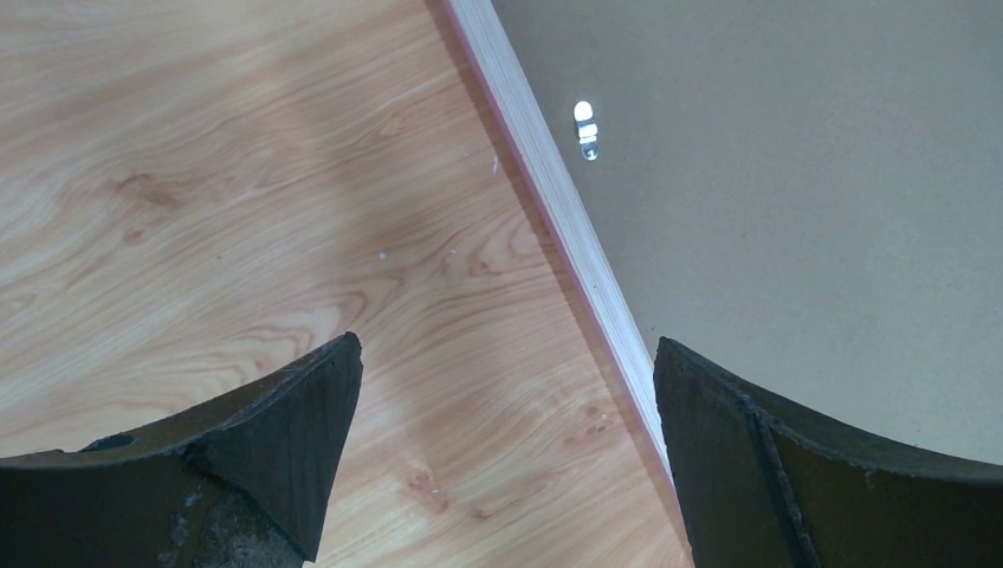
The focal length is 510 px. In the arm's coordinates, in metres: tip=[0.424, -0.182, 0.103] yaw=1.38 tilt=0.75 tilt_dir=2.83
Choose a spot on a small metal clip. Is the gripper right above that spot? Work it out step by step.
Small metal clip: at (583, 109)
Where the gripper would land: (483, 298)
Gap right in the image ≈ 0.044 m
Gap up in the image ≈ 0.086 m
Image right, in the arm's axes = (cos(yaw), sin(yaw)) = (cos(1.38), sin(1.38)) = (0.190, 0.982)
Image up, in the arm's axes = (-sin(yaw), cos(yaw)) = (-0.982, 0.190)
Move = gap right × image right + gap up × image up = 0.044 × (0.190, 0.982) + 0.086 × (-0.982, 0.190) = (-0.076, 0.060) m
Target = tip + move = (0.424, -0.182) + (-0.076, 0.060) = (0.348, -0.122) m
Distance to move = √((-0.076)² + 0.060²) = 0.097 m
Lined up (within 0.02 m)? 0.097 ≥ 0.02, so no
